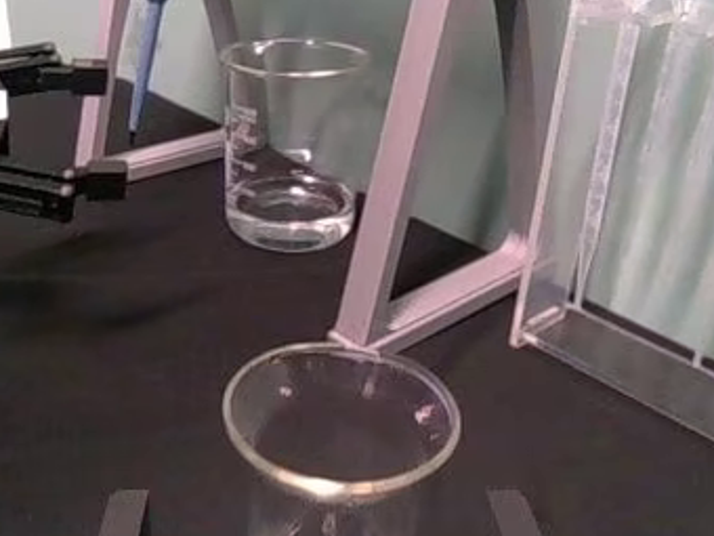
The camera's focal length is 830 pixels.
> What distance is point 36,320 from the camera at?
Around 43.6 cm
> Estimate the camera's range to point 179,339.
Around 43.1 cm
> What's the depth to point 49,444?
Around 35.3 cm
> the depth at point 101,171?
Around 35.7 cm
> Of the two, point 80,175 and point 171,91, which is closest to the camera?
Point 80,175
> How far is point 28,78 from me, looking through this camera?
Around 39.6 cm
